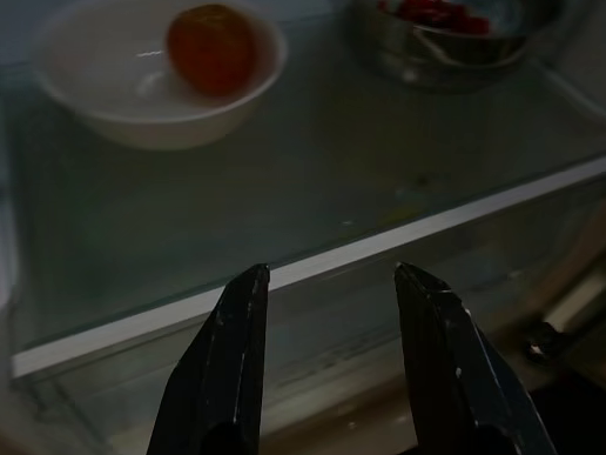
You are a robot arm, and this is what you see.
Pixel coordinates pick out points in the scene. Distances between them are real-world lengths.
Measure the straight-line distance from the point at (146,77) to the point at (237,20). 80 mm
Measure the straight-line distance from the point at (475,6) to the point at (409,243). 228 mm
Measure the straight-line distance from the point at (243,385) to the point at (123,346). 179 mm
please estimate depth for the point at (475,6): 385 mm
